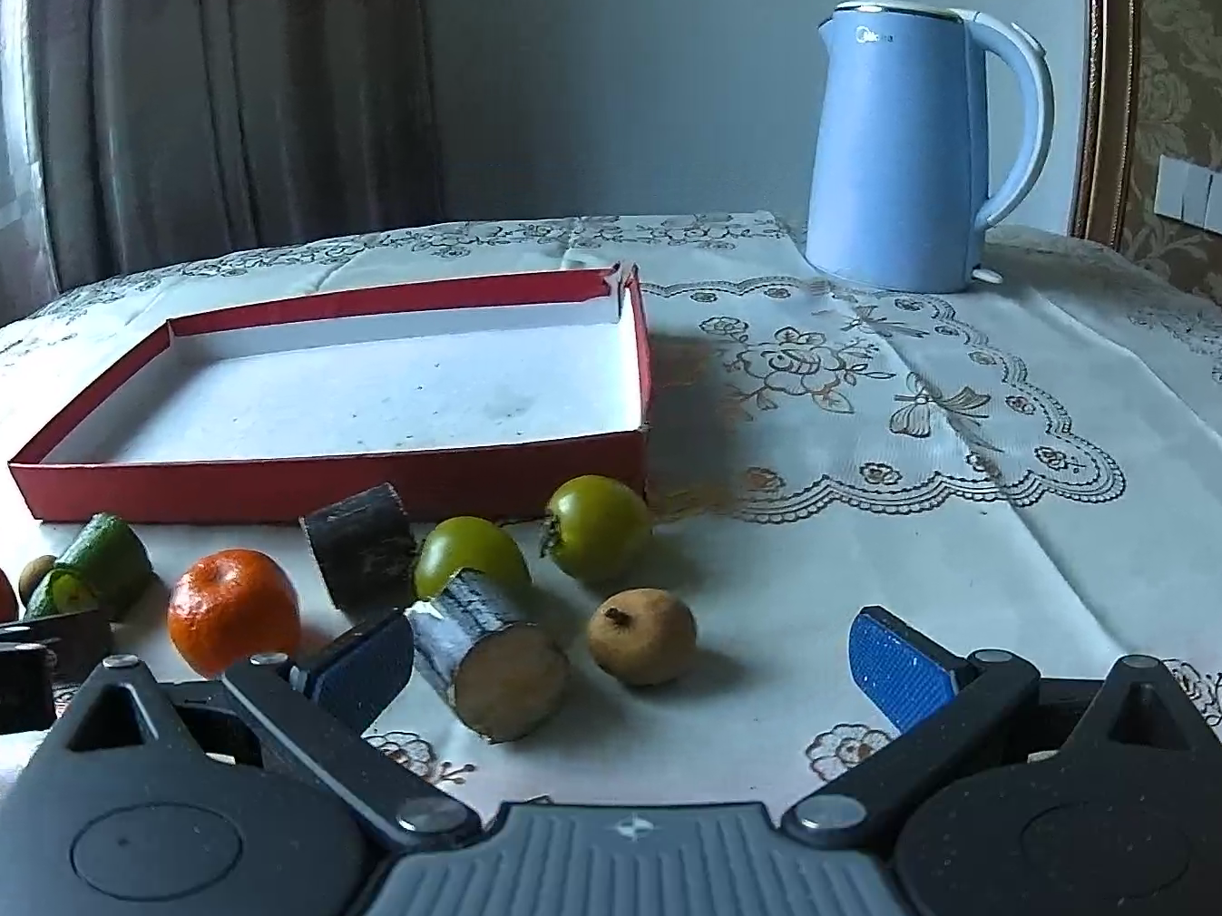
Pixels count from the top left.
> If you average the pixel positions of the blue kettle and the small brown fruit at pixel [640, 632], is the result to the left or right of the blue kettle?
left
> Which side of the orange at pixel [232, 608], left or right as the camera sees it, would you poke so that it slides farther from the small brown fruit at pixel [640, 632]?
right
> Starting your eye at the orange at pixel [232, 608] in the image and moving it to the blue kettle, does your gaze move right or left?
right
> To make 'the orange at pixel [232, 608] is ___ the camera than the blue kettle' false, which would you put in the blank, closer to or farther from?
farther from
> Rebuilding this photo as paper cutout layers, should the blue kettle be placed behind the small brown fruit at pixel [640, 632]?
yes
